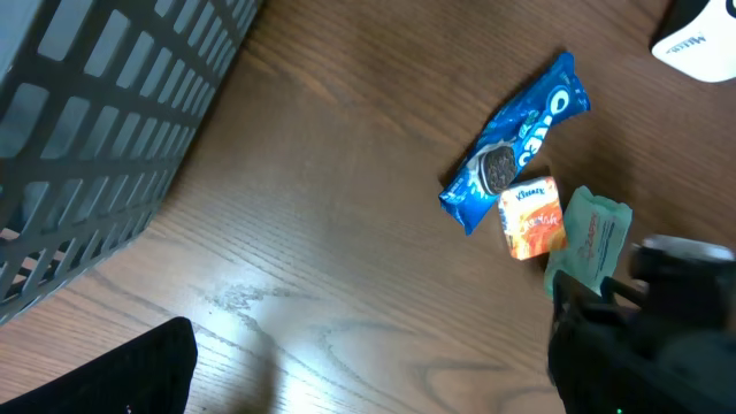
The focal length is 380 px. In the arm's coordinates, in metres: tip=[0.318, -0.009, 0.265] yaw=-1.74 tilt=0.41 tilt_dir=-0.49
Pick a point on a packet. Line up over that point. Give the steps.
Packet: pixel (553, 99)
Spot straight below the gripper: (331, 224)
Offset right in the image ≈ 0.200 m
Offset up in the image ≈ 0.118 m
Image right, in the arm's axes = (cos(yaw), sin(yaw)) = (cos(-1.74), sin(-1.74)) = (-0.168, -0.986)
Image up, in the arm's axes = (-sin(yaw), cos(yaw)) = (0.986, -0.168)
Move = offset right × image right + offset up × image up = 0.200 × (-0.168, -0.986) + 0.118 × (0.986, -0.168) = (0.083, -0.217) m
New position = tip + move = (0.318, -0.009) + (0.083, -0.217) = (0.401, -0.226) m
Distance to move = √(0.083² + (-0.217)²) = 0.232 m
Already lined up (within 0.02 m)? 0.232 ≥ 0.02, so no
